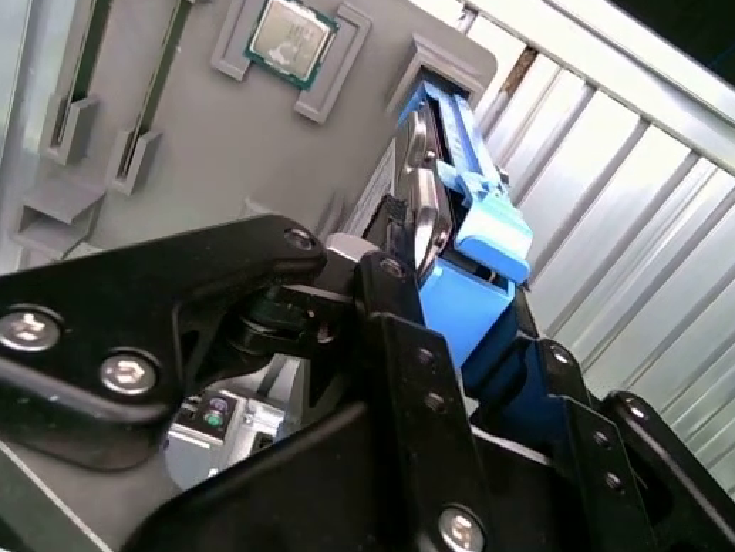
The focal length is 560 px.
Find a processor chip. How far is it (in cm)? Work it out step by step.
Position in the image: (290, 39)
Endpoints: (258, 21), (325, 55)
Span in pixels = sqrt((325 - 258)**2 + (55 - 21)**2) = 75 px
True span ~ 3.6 cm
Distance from the camera = focal length * true span / span in pixels = 560 * 3.6 / 75 = 26.9 cm
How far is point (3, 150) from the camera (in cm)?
32.9
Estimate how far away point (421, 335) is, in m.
0.10
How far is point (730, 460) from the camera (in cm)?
46.4
